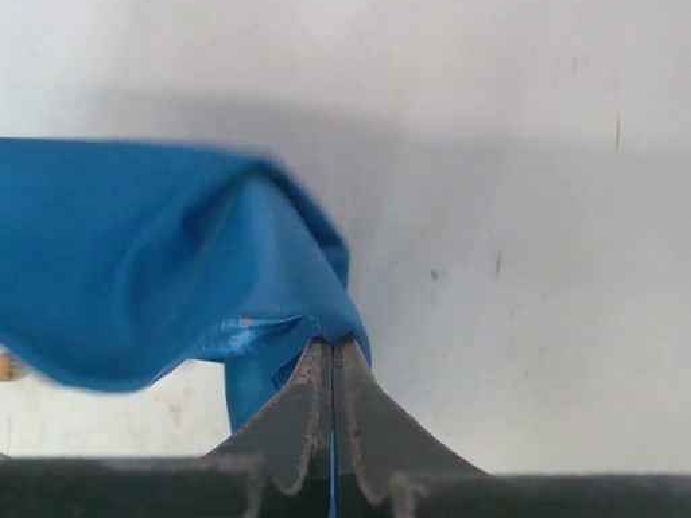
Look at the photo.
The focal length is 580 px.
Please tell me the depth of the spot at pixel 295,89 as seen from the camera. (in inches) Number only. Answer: 21.2
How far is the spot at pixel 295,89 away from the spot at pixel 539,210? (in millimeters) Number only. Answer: 244
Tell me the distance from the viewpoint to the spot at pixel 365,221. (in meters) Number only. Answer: 0.481
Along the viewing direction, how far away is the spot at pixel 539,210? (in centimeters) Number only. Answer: 45.7
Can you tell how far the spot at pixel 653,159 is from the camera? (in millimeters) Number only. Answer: 455
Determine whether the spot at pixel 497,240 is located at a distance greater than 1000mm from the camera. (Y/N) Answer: N
